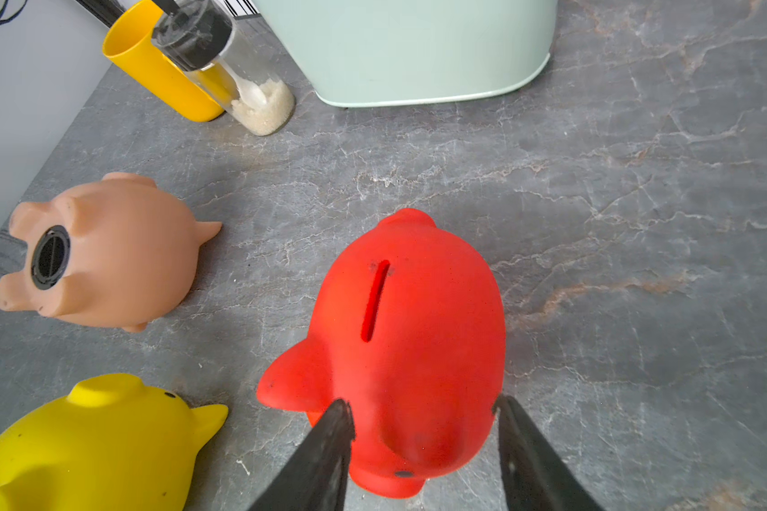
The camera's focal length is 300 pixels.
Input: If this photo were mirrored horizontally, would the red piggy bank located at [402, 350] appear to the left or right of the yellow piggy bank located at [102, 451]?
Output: Left.
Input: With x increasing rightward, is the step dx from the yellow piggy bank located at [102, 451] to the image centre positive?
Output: Yes.
